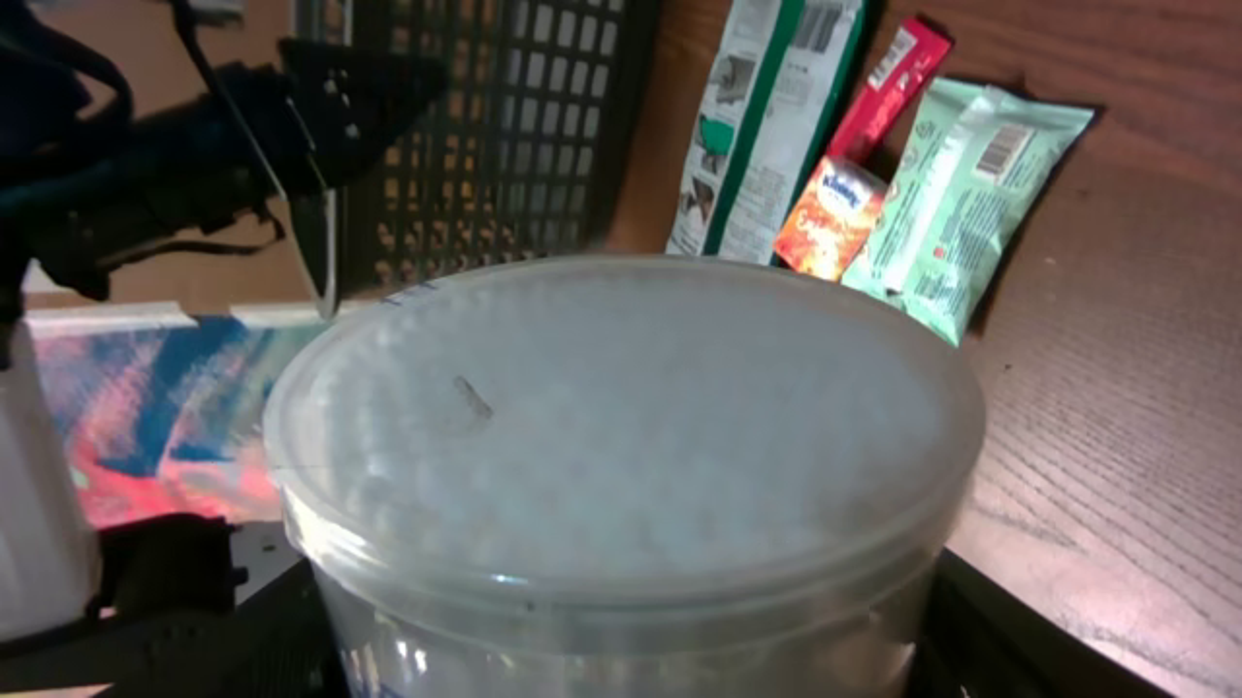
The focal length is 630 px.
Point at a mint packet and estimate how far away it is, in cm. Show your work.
Position in the image: (990, 142)
Opposite edges: (901, 161), (1017, 224)
Size in the image = sqrt((1017 - 901)**2 + (224 - 161)**2) = 132 px
Physical size ~ 7.0 cm
Depth = focal length * physical size / size in the image = 630 * 7.0 / 132 = 33.4 cm
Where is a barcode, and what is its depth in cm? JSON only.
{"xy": [903, 41], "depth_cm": 36.9}
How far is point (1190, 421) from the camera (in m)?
0.277
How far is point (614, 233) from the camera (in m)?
0.656
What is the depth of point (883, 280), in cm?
36.9
